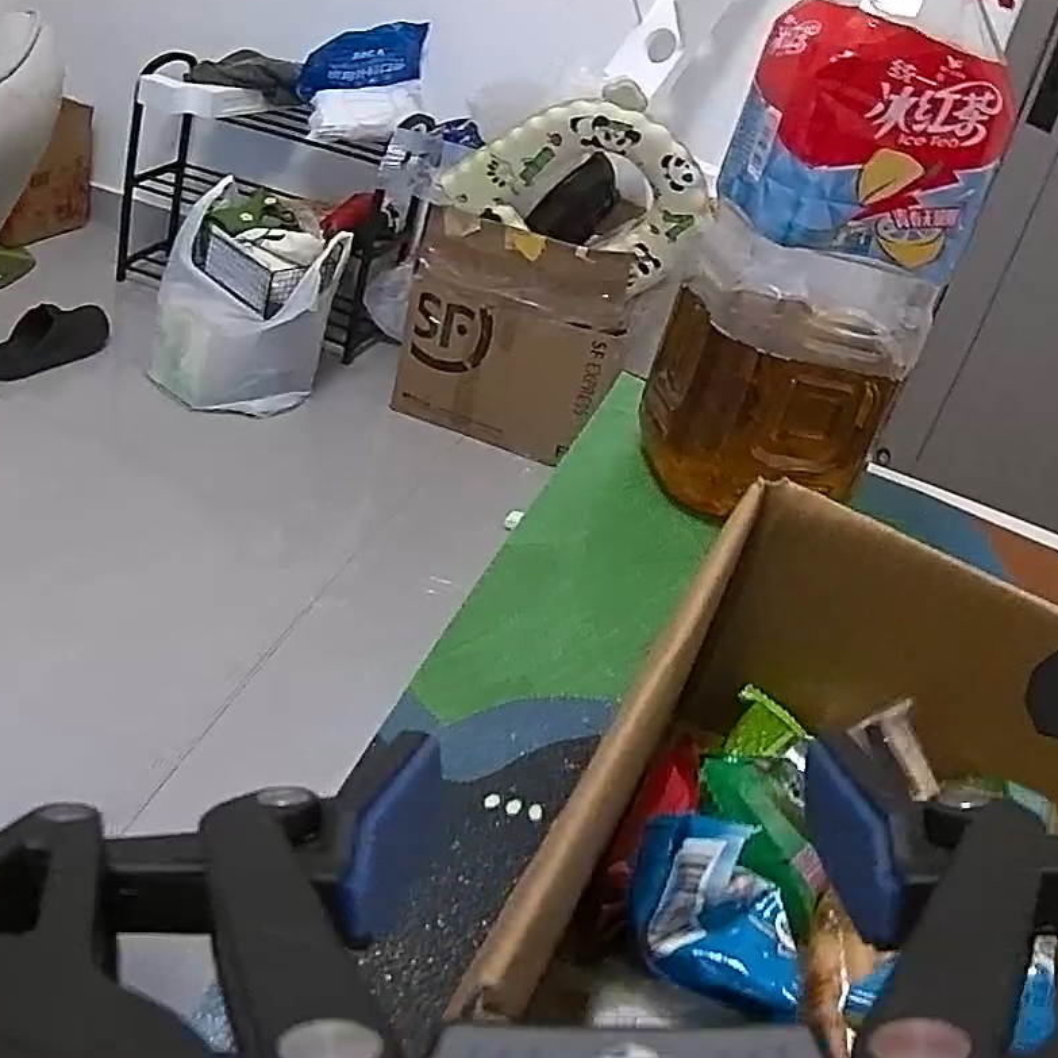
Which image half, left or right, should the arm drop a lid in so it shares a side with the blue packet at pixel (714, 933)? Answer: right
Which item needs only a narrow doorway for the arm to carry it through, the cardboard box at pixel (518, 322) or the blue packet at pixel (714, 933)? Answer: the blue packet
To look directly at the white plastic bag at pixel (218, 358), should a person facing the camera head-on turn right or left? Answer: right
